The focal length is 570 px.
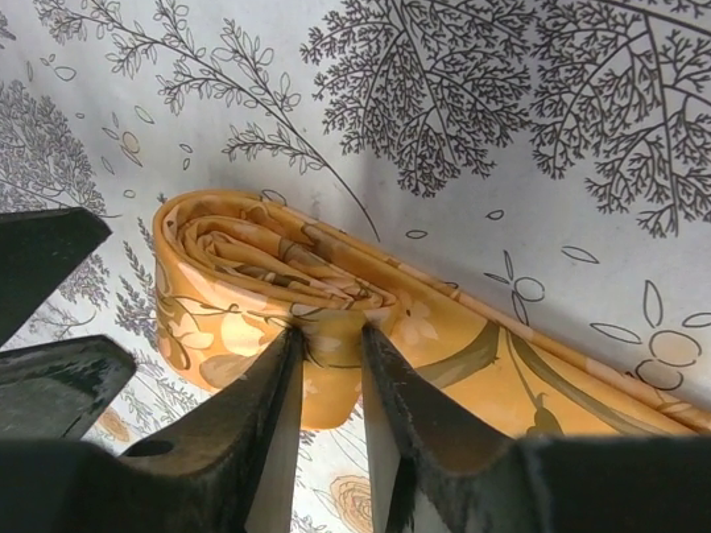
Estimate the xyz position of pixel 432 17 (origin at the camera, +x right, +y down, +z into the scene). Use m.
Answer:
(0.015, -0.049, 0.114)

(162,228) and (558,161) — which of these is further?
(162,228)

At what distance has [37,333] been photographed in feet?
1.013

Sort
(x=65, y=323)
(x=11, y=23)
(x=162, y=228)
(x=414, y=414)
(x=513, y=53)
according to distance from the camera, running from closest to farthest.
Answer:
(x=414, y=414) → (x=513, y=53) → (x=162, y=228) → (x=11, y=23) → (x=65, y=323)

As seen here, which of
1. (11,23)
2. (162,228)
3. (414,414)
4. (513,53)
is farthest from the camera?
(11,23)

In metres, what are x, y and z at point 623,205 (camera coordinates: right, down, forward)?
(0.052, -0.012, 0.112)

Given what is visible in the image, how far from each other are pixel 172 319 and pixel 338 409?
5.0 centimetres

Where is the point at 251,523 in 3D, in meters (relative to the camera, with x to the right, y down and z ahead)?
(-0.012, 0.030, 0.066)

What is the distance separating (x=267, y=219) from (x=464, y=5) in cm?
7.6

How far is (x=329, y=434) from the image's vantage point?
0.673 ft

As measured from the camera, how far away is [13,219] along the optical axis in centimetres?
17.7

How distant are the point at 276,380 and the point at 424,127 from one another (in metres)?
0.063

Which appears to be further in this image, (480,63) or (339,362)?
(339,362)

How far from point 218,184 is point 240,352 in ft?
0.180

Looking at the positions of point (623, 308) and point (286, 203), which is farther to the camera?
point (286, 203)

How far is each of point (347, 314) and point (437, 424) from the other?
57mm

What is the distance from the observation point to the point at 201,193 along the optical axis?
158 mm

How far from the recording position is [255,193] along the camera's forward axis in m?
0.164

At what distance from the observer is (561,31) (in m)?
0.103

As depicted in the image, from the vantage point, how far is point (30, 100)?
0.661 ft

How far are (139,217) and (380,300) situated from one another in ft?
0.344

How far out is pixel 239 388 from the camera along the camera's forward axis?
10.1 cm

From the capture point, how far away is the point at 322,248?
6.03 inches
